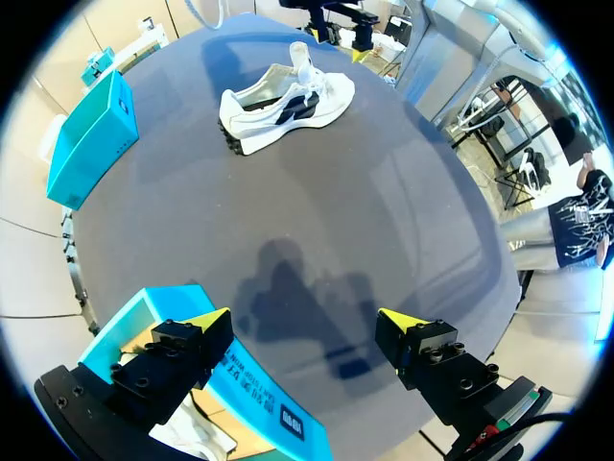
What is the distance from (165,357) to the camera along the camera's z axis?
0.050 metres

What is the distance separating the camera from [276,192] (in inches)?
13.19

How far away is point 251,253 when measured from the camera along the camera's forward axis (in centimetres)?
31.4

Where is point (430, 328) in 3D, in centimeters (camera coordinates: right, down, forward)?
(5.3, 4.0, 6.8)

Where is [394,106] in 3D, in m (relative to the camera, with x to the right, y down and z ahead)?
(0.224, -0.324, 0.399)

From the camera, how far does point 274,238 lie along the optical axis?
1.052 ft

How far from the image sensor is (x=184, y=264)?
301 millimetres

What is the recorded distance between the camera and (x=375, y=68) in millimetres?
1473

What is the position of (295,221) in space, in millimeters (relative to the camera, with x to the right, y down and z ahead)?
(-17, -22, 328)

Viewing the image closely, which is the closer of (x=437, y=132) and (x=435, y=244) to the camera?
(x=435, y=244)

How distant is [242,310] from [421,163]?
0.454 meters

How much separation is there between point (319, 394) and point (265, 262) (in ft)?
0.837

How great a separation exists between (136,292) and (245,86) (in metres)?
0.514

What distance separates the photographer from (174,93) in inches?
14.58

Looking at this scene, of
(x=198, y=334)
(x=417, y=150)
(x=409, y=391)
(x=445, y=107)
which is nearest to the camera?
(x=198, y=334)

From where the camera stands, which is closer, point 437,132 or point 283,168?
point 283,168

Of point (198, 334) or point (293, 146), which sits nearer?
point (198, 334)

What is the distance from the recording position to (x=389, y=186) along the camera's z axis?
35.3 cm

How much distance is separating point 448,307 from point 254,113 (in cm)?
50.4

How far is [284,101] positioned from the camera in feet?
0.904

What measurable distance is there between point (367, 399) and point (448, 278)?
0.939 ft

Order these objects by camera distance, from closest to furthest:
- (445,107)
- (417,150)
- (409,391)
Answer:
1. (409,391)
2. (417,150)
3. (445,107)

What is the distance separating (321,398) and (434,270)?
1.038 ft
